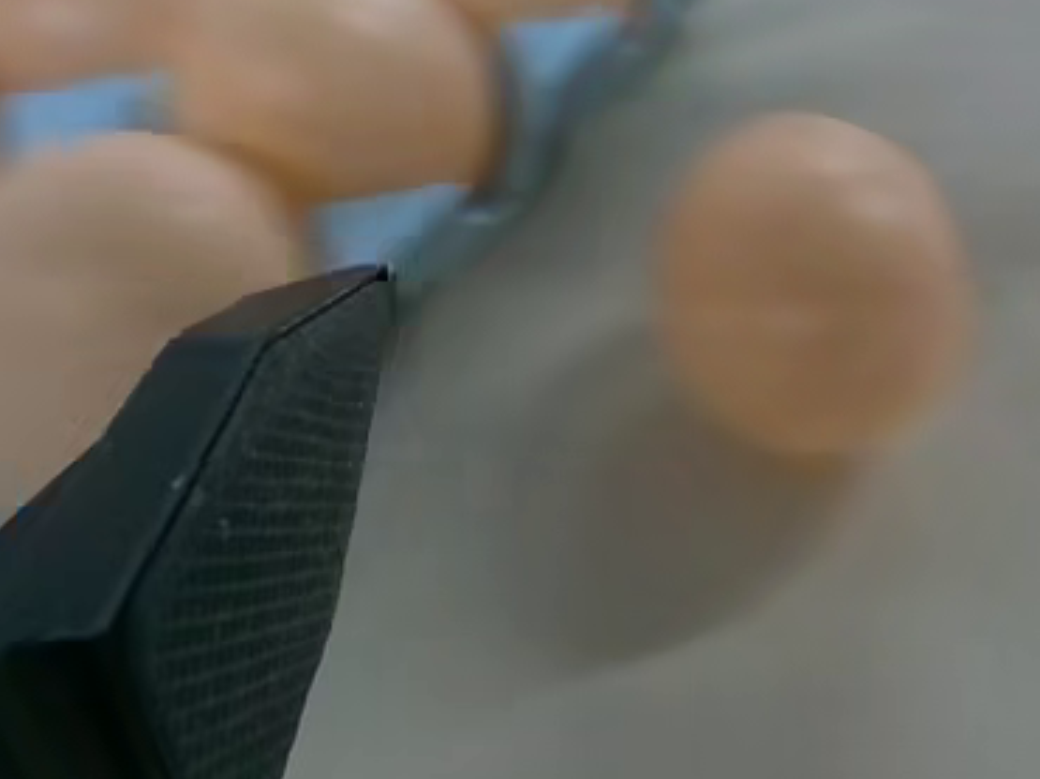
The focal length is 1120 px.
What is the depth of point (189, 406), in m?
0.068
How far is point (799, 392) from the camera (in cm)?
12.7
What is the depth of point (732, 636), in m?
0.131
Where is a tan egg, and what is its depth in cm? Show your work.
Position in the image: (813, 257)
Opposite edges: (694, 168), (928, 403)
Size in the image = √((928 − 694)² + (403 − 168)²) = 332 px
Physical size ≈ 4.1 cm
Distance = focal length × physical size ÷ size in the image = 1120 × 4.1 ÷ 332 = 13.8 cm
